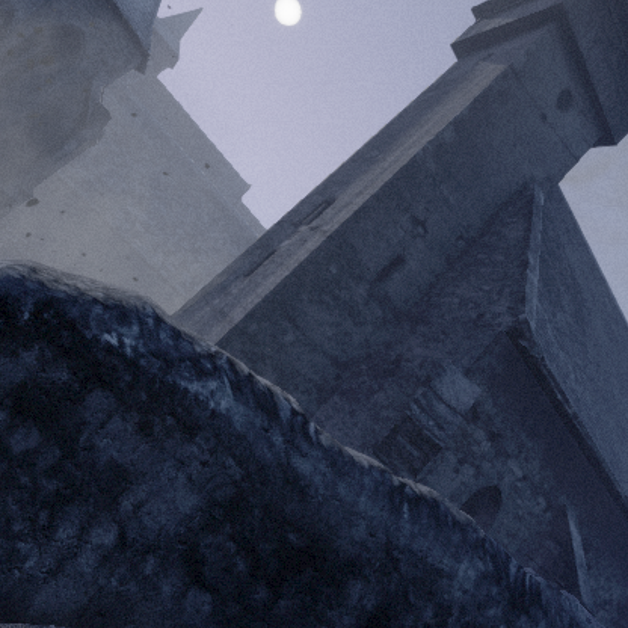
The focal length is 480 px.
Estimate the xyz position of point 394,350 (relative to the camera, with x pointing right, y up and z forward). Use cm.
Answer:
(161, -68, 934)

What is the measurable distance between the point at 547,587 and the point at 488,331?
472 centimetres

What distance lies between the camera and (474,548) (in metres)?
3.21

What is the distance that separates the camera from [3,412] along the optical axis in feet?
6.74

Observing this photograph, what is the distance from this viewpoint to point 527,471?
8.83 m

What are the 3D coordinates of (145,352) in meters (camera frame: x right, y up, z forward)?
(-0.72, -0.15, 2.26)

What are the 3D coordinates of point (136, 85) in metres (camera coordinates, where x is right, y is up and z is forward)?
(-14.39, 19.05, 40.40)

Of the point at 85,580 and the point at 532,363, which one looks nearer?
the point at 85,580

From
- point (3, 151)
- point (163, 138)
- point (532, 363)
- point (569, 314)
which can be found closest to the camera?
point (532, 363)

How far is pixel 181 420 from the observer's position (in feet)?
7.40

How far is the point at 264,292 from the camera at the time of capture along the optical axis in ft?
29.1

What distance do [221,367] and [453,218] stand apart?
334 inches

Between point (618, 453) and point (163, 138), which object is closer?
point (618, 453)

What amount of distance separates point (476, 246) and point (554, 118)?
3.72m

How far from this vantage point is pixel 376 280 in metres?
9.47

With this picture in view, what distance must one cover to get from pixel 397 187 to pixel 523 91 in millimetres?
3886

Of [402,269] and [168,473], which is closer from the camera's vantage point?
[168,473]

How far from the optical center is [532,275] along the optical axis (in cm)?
853

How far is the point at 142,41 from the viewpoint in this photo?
1355 cm

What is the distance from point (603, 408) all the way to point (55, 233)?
25.1 metres

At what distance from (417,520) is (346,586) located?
0.54 m

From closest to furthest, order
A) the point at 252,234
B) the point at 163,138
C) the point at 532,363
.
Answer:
the point at 532,363 → the point at 163,138 → the point at 252,234

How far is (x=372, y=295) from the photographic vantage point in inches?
374
